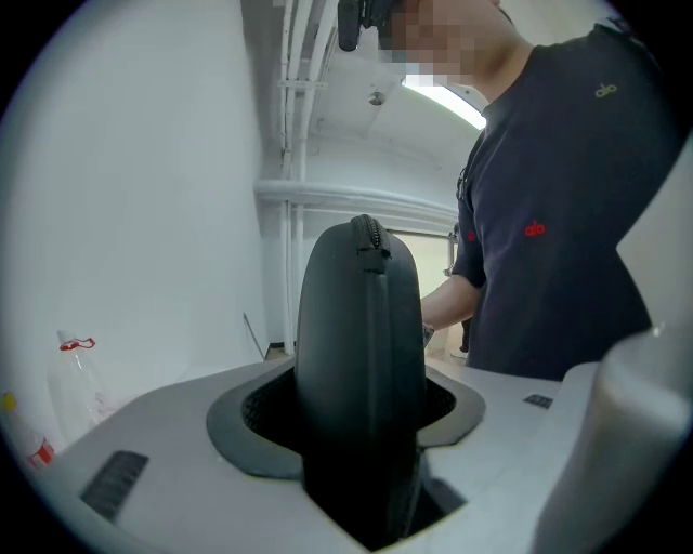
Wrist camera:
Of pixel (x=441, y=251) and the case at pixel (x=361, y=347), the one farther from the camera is pixel (x=441, y=251).
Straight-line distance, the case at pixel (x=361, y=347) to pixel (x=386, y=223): 9.7 feet.
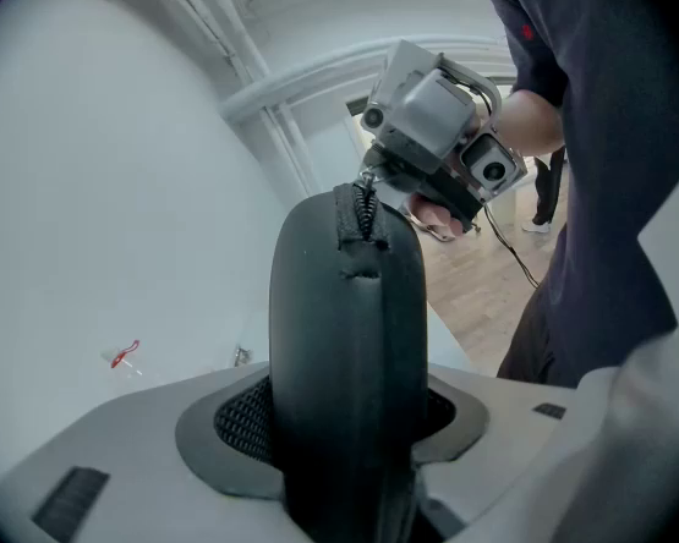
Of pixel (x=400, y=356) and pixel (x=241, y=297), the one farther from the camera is pixel (x=241, y=297).
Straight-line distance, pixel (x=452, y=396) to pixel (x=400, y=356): 0.1 feet.
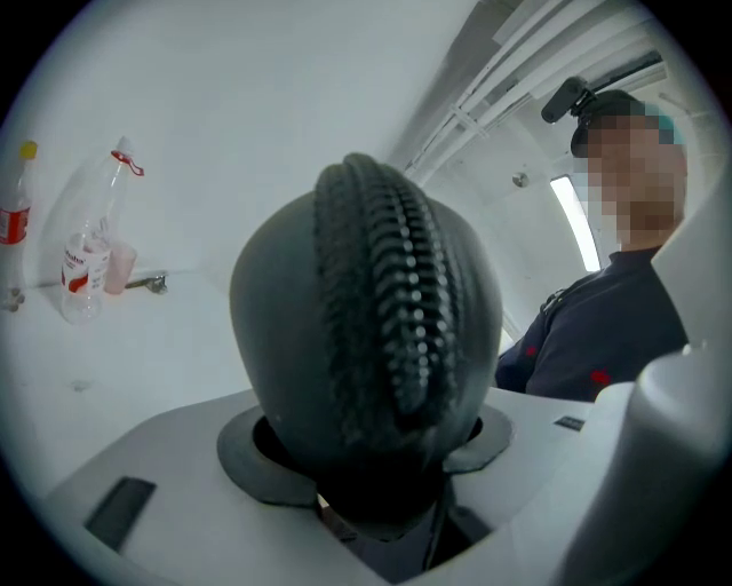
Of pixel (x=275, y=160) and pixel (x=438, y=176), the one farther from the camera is pixel (x=438, y=176).
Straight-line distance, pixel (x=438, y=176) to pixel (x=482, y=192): 2.7 feet.
